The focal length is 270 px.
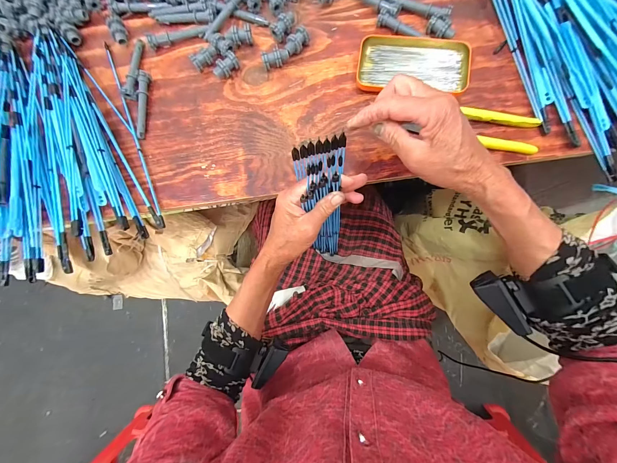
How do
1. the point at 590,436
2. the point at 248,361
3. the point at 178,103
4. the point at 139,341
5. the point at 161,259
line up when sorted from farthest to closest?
1. the point at 139,341
2. the point at 161,259
3. the point at 178,103
4. the point at 248,361
5. the point at 590,436

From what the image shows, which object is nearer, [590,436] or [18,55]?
[590,436]

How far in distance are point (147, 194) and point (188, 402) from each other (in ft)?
0.895

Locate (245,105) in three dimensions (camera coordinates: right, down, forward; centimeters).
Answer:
(-9.2, -18.3, 39.4)

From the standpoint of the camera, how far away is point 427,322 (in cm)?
53.6

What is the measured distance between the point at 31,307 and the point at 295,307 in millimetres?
1373

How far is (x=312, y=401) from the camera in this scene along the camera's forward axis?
308 mm

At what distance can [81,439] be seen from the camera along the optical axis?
1163 mm

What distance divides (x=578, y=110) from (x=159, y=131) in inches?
22.59

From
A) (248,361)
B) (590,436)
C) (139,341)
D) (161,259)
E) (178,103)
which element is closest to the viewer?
(590,436)

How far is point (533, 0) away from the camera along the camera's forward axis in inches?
14.24

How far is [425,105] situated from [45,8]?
598mm

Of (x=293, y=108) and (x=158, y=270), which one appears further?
(x=158, y=270)

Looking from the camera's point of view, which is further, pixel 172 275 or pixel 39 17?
pixel 172 275

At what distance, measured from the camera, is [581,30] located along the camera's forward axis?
343 millimetres

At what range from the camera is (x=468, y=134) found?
0.244 meters

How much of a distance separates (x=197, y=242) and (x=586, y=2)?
2.411ft

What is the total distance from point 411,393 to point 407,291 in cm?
23.7

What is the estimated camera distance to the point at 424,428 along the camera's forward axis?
0.259 metres

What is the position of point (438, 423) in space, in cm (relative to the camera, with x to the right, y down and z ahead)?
(12.5, 18.6, 26.2)

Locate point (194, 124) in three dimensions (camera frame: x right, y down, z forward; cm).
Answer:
(-16.7, -15.7, 39.7)

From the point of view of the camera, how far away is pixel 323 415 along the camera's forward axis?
266 mm

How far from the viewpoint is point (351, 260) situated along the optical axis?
0.563 meters
